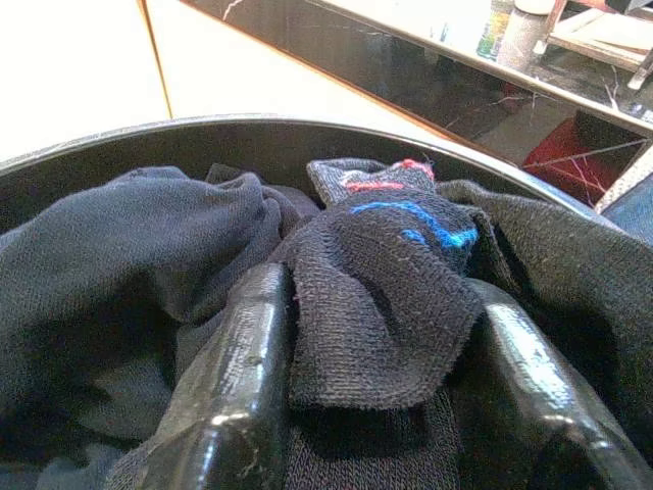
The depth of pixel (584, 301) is 3.1 inches.
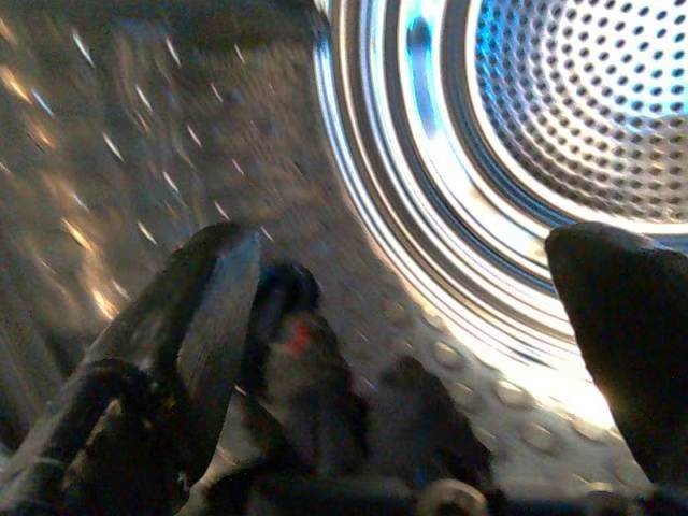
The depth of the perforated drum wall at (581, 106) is 15.8 inches.
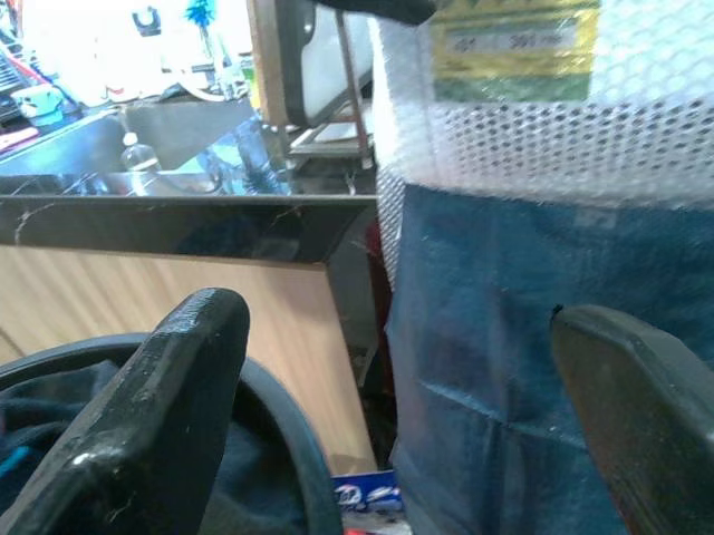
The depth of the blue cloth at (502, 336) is 14.1 inches.
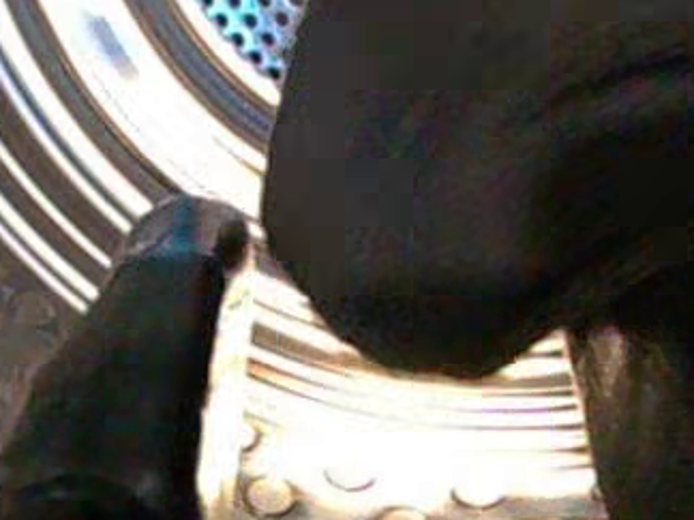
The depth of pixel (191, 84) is 18.0 inches.
